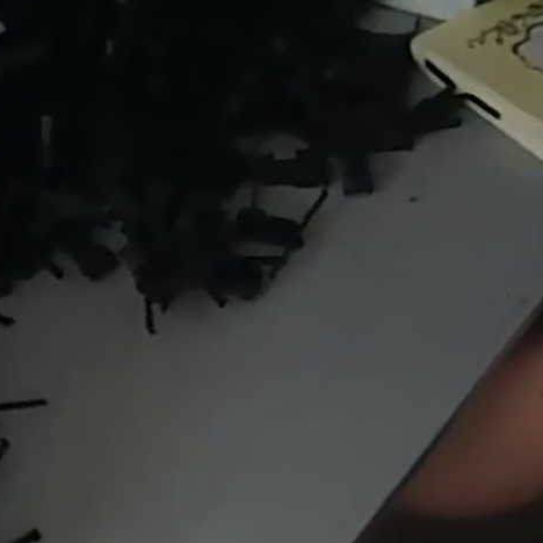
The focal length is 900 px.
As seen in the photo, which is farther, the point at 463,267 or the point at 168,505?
the point at 463,267

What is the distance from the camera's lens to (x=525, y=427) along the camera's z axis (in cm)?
61.7

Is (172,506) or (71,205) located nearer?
(172,506)

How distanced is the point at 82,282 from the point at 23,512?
0.543 ft

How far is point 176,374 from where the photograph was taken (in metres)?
0.548

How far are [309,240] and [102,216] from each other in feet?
0.464

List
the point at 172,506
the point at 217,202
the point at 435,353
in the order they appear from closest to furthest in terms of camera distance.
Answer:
1. the point at 172,506
2. the point at 435,353
3. the point at 217,202

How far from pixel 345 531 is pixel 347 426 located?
71mm

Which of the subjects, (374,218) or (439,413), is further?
(374,218)

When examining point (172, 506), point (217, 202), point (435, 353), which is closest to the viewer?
point (172, 506)

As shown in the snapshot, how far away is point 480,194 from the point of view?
0.637m

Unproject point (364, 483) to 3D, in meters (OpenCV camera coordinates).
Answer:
(0.053, 0.120, 0.503)

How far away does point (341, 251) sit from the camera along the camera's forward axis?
1.999 feet

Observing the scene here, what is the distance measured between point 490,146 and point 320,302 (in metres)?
0.190

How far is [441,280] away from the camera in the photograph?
595 millimetres

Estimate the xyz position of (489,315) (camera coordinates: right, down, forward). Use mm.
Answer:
(141, 28, 575)

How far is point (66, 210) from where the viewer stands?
0.626m

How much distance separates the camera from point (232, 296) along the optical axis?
580mm

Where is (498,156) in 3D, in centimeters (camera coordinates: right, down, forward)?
(16.8, -8.6, 66.0)

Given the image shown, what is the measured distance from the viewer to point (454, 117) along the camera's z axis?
0.683m

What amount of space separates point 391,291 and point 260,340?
0.095m

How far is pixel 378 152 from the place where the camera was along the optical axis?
0.666 meters

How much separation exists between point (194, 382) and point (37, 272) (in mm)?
143
